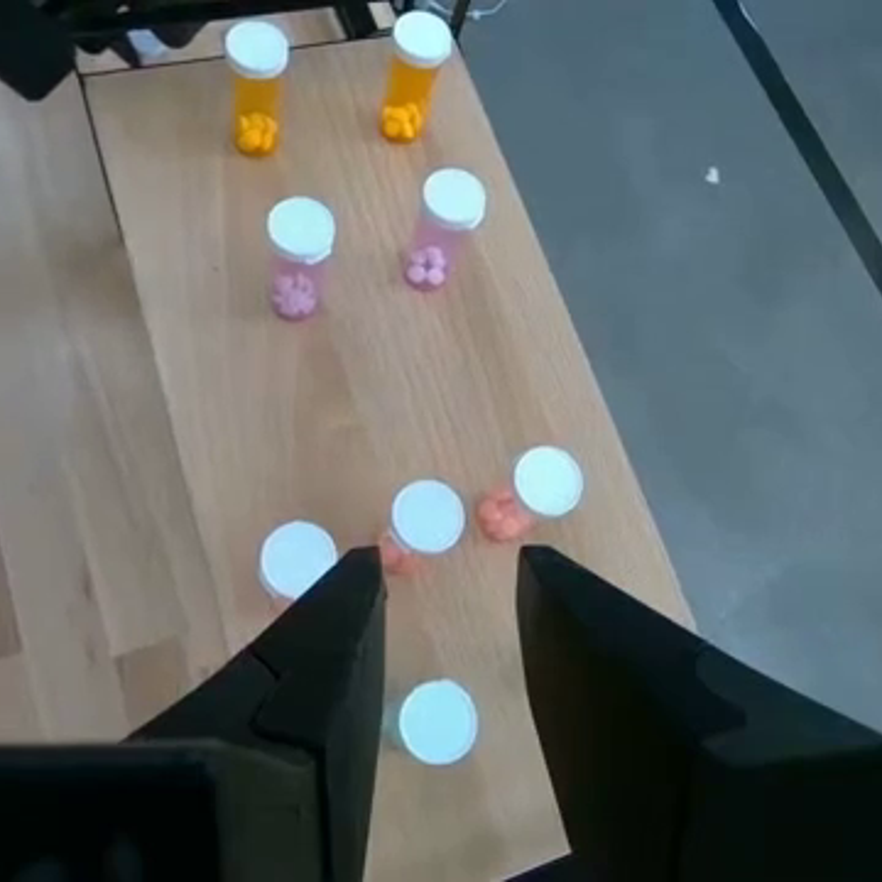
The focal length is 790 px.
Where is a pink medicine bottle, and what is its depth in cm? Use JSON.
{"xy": [452, 192], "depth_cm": 32.5}
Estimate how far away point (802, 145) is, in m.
1.79
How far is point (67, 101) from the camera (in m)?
0.55
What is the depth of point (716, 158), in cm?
173.5
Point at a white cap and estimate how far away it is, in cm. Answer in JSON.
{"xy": [300, 219], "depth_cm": 31.0}
